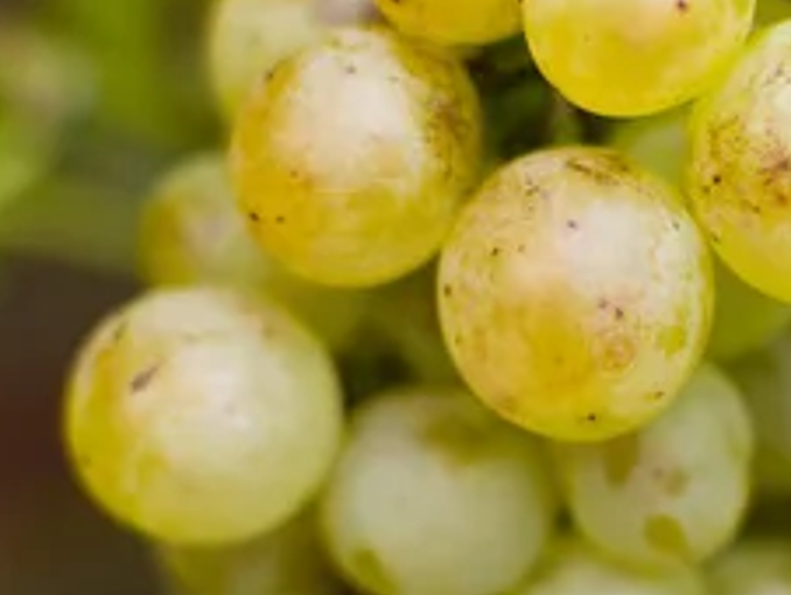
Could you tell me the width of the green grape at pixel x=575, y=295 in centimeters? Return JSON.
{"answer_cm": 1.7}
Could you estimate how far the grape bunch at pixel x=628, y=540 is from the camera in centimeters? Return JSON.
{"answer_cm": 24.8}
